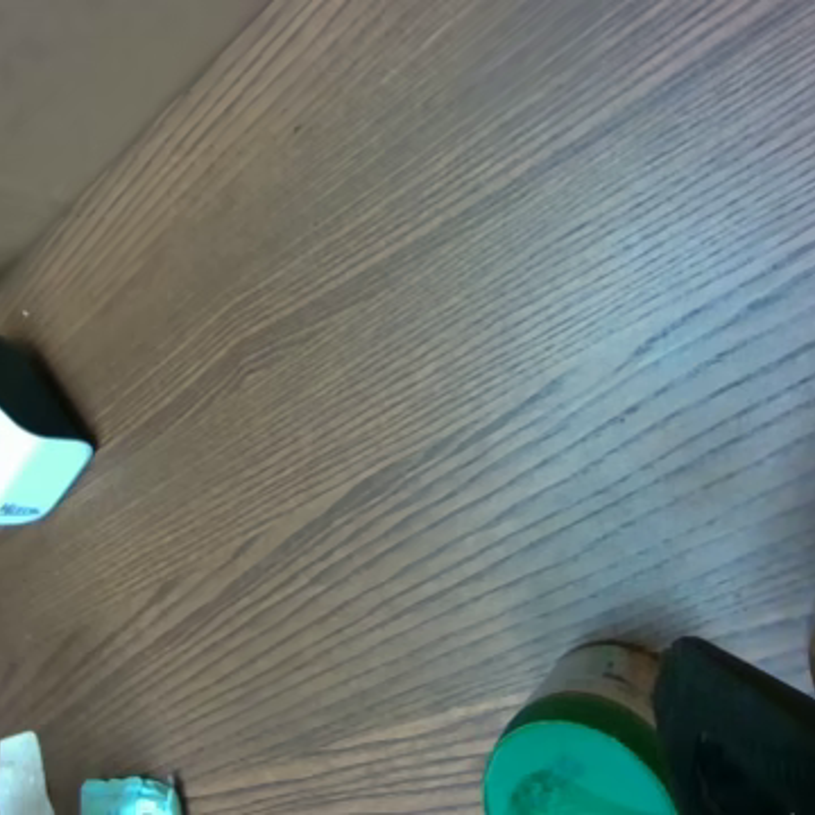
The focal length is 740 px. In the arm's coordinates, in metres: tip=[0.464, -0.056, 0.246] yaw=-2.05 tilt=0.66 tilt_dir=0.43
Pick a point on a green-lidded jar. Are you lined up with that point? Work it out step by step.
Green-lidded jar: pixel (576, 766)
Going straight down, the gripper lands at: (623, 469)
Error right in the picture ~ 0.000 m
Error up in the picture ~ -0.091 m
Picture right, in the arm's axes = (cos(yaw), sin(yaw)) = (cos(-2.05), sin(-2.05)) = (-0.461, -0.887)
Picture up, in the arm's axes = (-sin(yaw), cos(yaw)) = (0.887, -0.461)
Move = error right * picture right + error up * picture up = 0.000 * (-0.461, -0.887) + (-0.091) * (0.887, -0.461) = (-0.081, 0.042) m
Goal = tip + move = (0.464, -0.056) + (-0.081, 0.042) = (0.383, -0.014) m
Distance to move = sqrt((-0.081)**2 + 0.042**2) = 0.091 m
Lined up (within 0.02 m)? 0.091 >= 0.02, so no
